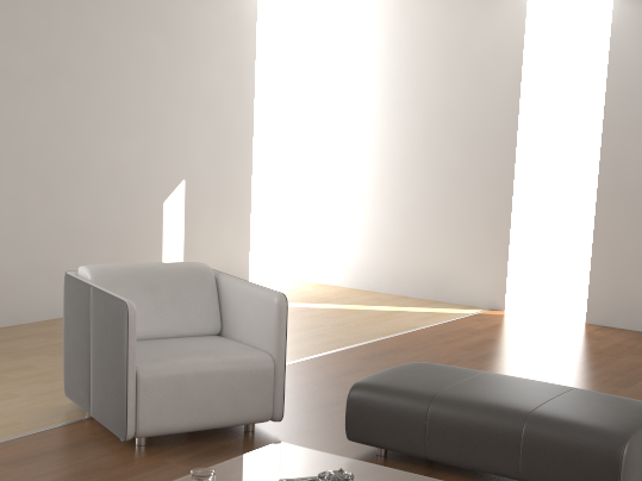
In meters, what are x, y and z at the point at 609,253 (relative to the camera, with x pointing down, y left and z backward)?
(0.09, -2.22, -8.00)

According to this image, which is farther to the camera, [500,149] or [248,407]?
[500,149]

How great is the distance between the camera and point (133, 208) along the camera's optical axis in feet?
26.2

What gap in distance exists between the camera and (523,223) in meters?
8.66

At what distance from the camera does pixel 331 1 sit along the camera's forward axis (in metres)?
9.33

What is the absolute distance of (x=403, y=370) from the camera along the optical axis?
4789mm

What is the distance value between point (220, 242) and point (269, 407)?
4.06 m

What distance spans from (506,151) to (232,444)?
447 centimetres

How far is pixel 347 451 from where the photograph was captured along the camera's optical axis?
15.3 ft

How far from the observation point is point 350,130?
9.30 meters

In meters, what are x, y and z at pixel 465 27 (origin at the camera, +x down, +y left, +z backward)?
(-1.72, -1.17, -8.60)

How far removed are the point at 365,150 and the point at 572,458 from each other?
5.50 m

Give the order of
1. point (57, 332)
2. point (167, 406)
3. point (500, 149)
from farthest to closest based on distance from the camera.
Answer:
point (500, 149), point (57, 332), point (167, 406)

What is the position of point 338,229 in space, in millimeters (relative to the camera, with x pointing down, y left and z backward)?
(-98, -162, -9436)

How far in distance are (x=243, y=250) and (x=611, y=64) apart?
338 cm

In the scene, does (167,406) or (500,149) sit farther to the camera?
(500,149)

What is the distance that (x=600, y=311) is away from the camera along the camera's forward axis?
318 inches

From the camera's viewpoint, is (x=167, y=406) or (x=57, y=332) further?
(x=57, y=332)

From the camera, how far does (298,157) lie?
31.6 feet

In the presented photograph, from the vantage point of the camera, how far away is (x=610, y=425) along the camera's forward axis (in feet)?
13.2

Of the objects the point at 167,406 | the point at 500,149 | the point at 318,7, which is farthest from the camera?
the point at 318,7

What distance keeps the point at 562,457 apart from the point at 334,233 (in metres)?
5.59

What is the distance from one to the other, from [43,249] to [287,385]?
7.72ft
